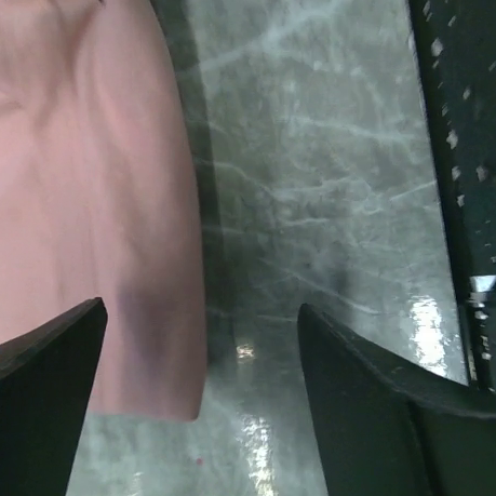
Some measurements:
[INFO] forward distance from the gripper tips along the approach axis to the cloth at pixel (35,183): 80 mm.
